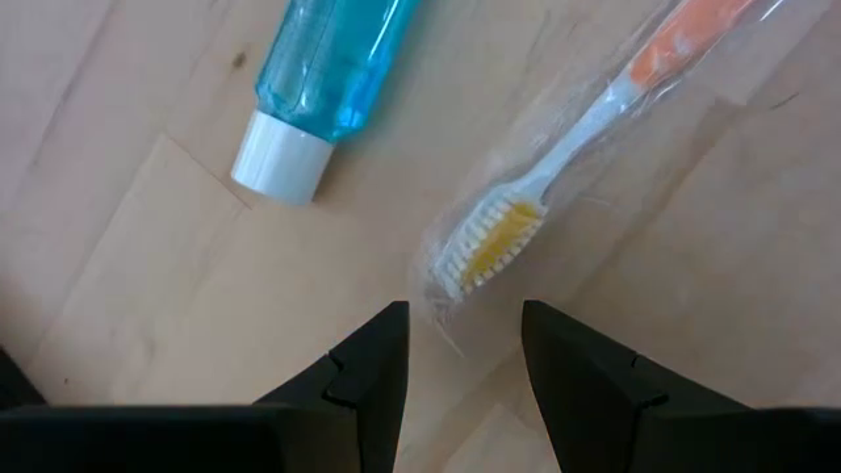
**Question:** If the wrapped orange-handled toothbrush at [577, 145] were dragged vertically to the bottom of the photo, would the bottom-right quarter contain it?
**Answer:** Yes

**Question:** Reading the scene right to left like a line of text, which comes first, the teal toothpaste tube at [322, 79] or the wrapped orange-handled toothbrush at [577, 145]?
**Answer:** The wrapped orange-handled toothbrush

